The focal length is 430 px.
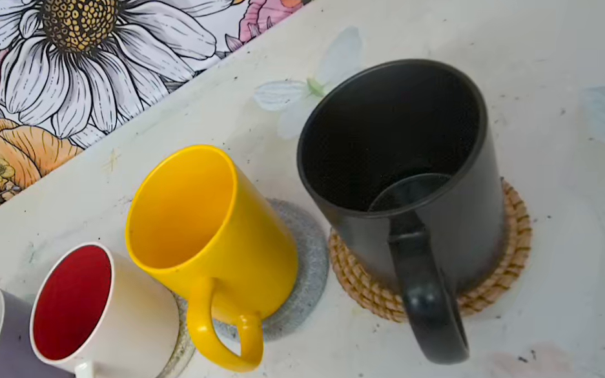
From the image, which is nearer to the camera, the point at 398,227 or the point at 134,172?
the point at 398,227

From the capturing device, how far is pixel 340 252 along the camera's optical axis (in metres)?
0.310

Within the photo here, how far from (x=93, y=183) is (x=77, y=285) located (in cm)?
21.1

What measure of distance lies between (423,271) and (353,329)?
0.101 meters

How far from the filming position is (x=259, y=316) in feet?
0.916

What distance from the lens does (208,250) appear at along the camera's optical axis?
0.733 ft

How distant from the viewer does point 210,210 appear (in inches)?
12.23

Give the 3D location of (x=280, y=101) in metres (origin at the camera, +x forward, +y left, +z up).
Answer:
(0.416, 0.024, 0.074)

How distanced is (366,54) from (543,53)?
0.118 metres

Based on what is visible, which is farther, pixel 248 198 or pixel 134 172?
pixel 134 172

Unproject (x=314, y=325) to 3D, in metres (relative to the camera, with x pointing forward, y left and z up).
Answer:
(0.295, -0.005, -0.084)

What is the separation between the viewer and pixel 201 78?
49.1cm

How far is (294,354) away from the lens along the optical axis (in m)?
0.289

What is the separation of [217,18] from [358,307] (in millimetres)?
343

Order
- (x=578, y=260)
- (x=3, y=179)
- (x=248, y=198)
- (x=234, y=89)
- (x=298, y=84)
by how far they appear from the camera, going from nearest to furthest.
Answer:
(x=248, y=198) < (x=578, y=260) < (x=298, y=84) < (x=234, y=89) < (x=3, y=179)

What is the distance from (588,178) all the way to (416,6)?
19.1 cm

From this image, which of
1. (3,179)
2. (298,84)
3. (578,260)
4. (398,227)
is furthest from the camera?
(3,179)

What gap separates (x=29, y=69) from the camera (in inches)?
18.04

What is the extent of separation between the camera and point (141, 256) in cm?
24.4

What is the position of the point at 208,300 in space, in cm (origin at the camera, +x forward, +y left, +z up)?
(22.5, 5.0, -5.6)

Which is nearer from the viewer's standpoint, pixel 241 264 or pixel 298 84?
pixel 241 264

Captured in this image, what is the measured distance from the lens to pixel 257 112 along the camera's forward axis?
42.2 centimetres

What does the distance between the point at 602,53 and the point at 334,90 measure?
0.174 metres
